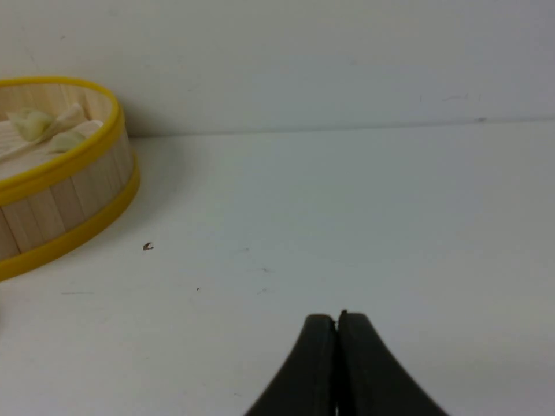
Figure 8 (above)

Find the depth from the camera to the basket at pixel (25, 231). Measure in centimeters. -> 37.5 centimeters
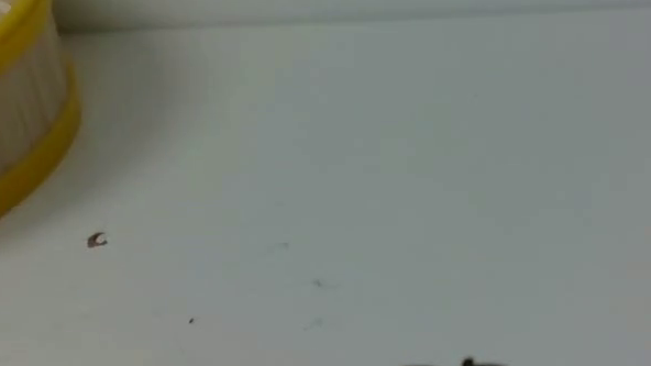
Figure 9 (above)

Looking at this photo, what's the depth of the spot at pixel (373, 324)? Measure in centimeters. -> 35.0 centimeters
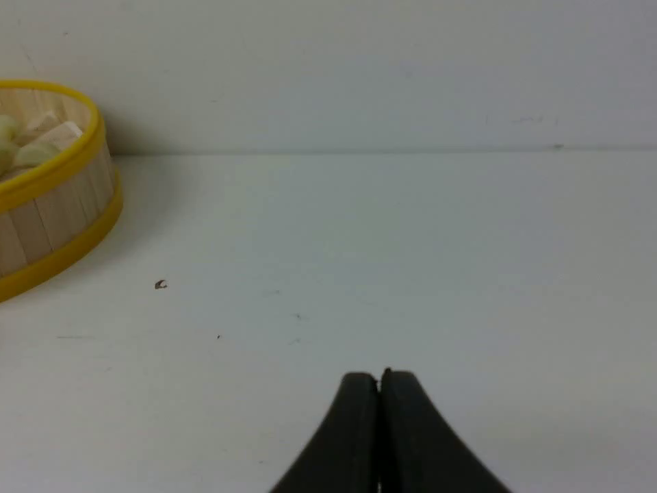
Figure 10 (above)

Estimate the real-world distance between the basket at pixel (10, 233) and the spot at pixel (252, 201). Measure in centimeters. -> 17.0 centimeters
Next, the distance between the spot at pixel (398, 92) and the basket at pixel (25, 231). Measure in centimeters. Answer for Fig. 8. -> 35.3 centimeters
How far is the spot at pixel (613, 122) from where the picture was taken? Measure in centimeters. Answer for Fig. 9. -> 44.0 centimeters
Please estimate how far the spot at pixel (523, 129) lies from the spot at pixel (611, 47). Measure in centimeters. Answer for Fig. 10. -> 9.1 centimeters
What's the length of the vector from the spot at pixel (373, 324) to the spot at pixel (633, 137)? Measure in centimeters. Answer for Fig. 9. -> 15.9 centimeters
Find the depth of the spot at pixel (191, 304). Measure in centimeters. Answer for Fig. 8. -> 34.8 centimeters
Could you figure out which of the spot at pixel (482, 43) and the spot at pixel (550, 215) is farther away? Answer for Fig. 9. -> the spot at pixel (482, 43)
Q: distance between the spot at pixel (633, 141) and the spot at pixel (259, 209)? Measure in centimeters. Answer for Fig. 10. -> 32.7 centimeters
